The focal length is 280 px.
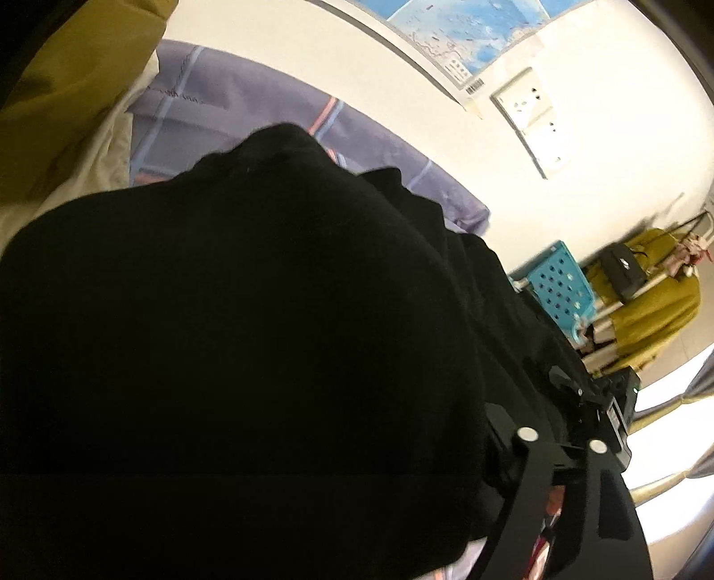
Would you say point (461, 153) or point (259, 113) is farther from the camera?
point (461, 153)

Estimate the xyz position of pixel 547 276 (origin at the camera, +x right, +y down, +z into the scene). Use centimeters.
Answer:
(57.5, -9.3, 68.4)

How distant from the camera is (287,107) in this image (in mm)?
228

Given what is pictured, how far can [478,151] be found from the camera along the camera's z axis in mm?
349

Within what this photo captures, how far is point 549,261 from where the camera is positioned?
680mm

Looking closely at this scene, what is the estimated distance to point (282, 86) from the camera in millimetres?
208

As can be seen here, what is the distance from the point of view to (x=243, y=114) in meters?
0.212

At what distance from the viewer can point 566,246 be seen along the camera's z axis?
63.4cm

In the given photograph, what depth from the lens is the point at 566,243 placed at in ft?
2.189

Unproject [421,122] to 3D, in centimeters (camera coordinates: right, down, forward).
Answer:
(8.4, -24.4, 29.5)

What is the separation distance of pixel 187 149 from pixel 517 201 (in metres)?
0.567

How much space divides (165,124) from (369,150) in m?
0.242

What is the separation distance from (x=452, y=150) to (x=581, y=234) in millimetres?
635

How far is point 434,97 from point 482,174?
0.590 feet

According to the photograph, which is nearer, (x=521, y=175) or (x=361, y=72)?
(x=361, y=72)

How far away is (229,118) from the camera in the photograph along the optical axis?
18.2 cm

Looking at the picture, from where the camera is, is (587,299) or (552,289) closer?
(587,299)

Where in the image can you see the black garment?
(250,357)
